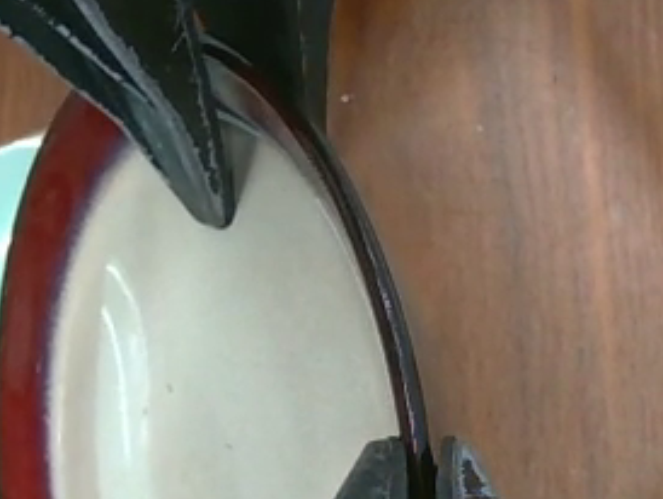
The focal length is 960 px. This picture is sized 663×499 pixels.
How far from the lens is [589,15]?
0.32 metres

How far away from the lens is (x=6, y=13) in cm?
19.2

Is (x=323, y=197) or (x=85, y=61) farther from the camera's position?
(x=85, y=61)

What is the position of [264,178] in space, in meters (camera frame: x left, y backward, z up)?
(0.013, -0.196, 0.014)

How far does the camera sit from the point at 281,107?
17.8 centimetres

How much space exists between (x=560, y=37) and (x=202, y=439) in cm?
18.7

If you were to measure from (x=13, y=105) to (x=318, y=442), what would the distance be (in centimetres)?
21.4

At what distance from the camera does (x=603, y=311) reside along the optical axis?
11.55 inches

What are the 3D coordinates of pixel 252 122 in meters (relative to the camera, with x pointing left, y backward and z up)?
(0.015, -0.192, 0.024)

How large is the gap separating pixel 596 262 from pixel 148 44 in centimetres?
18.3

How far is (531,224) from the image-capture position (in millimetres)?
306

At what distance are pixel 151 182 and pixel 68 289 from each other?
4.4 cm

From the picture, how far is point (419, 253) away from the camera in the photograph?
309mm

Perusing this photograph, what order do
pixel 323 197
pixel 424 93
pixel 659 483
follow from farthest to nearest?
1. pixel 424 93
2. pixel 659 483
3. pixel 323 197

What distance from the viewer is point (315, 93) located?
196mm

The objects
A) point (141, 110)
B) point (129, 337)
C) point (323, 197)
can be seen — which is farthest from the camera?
point (129, 337)

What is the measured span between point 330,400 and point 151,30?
7.4 cm

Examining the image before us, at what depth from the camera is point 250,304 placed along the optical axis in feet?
0.68

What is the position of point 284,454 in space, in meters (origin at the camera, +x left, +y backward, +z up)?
(0.010, -0.196, -0.042)

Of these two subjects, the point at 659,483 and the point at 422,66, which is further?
the point at 422,66

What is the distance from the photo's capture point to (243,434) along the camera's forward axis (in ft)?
0.69

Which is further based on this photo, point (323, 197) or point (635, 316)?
point (635, 316)

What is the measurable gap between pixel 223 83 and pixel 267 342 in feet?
0.17
